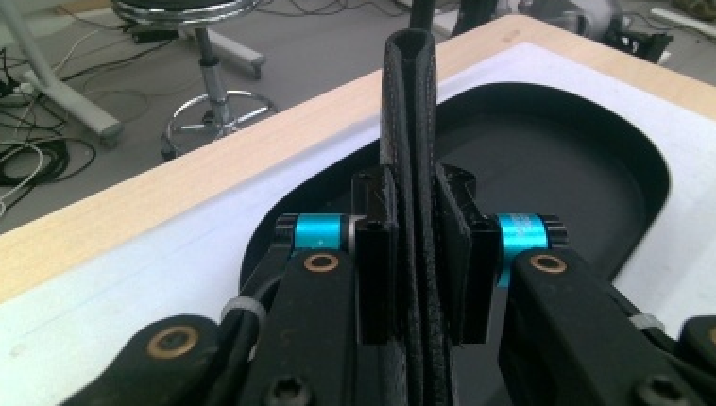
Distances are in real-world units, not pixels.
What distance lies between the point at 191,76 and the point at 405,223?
1.687 metres

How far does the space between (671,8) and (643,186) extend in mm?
2726

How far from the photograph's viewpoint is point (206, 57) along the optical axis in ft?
3.330

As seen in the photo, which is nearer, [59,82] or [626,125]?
[626,125]

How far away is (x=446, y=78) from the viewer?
412 mm

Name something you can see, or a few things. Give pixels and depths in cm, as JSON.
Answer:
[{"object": "pouch", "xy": [414, 104], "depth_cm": 12.3}, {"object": "tray", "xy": [579, 174], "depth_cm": 29.2}]

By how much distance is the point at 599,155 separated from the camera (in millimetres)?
300

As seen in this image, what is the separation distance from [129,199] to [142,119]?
4.111ft

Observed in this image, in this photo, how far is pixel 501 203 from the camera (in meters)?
0.271

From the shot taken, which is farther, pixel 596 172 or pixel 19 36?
pixel 19 36

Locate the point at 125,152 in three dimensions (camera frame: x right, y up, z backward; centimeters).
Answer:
(-70.7, 15.6, -127.1)

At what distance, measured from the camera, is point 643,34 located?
1.568m

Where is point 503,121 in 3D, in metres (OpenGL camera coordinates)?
(0.119, 0.066, -0.329)

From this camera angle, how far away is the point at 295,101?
1475 millimetres

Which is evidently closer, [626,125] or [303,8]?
[626,125]

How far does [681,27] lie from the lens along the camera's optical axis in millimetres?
2083

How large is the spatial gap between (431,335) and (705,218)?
28.2cm

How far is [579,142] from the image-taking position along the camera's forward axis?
0.312m
